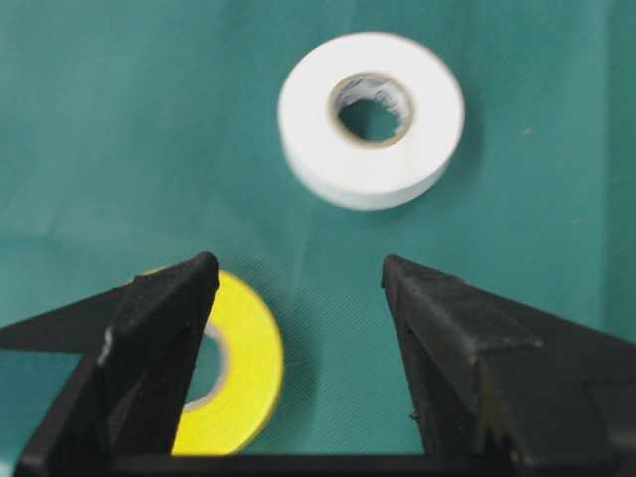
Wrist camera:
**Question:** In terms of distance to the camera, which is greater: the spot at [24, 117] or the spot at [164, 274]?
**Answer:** The spot at [24, 117]

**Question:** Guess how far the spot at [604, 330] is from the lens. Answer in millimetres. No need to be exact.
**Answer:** About 257mm

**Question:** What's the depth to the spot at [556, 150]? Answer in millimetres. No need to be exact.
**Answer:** About 283mm

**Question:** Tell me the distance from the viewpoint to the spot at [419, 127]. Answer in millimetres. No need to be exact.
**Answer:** About 267mm

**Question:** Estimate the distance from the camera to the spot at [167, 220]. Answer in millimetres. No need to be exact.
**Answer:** About 273mm

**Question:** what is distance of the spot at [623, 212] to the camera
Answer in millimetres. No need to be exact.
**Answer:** About 273mm

